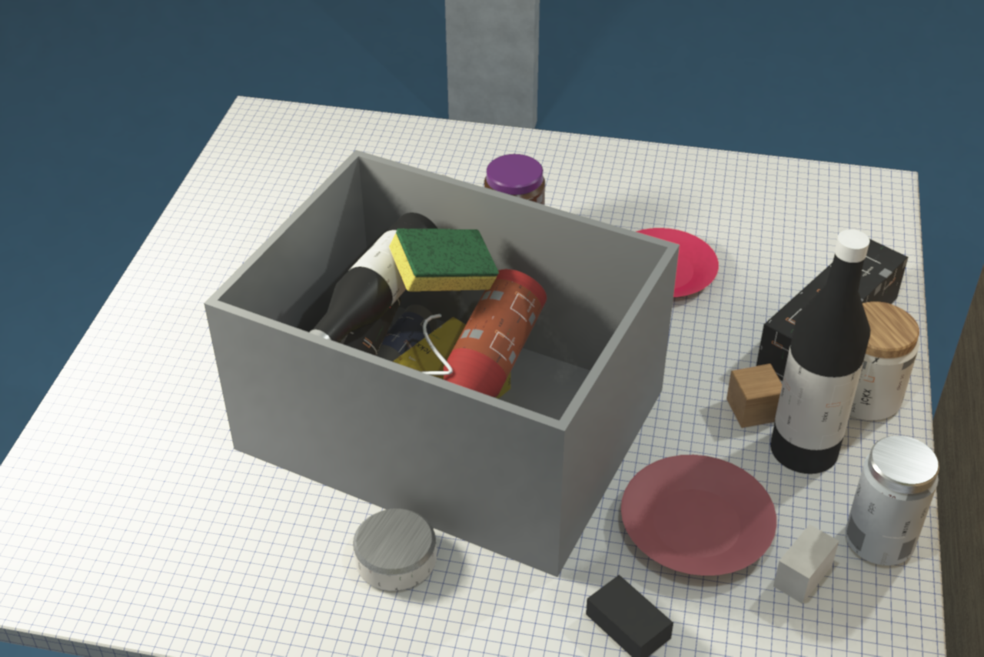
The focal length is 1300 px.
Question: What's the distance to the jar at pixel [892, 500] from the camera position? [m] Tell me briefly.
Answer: It's about 1.27 m away.

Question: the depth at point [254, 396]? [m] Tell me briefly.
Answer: Roughly 1.38 m from the viewpoint.

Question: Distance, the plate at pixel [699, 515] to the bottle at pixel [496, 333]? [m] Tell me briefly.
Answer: Looks like 0.29 m.

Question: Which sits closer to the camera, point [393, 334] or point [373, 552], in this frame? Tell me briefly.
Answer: The nearer one is point [373, 552].

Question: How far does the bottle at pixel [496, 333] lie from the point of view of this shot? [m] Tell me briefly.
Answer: Its depth is about 1.40 m.

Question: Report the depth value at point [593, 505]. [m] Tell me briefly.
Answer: It's 1.38 m away.

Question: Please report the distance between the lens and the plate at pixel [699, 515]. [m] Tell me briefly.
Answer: Its depth is about 1.39 m.

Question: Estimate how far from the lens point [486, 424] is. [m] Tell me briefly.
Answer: 1.23 m, roughly.

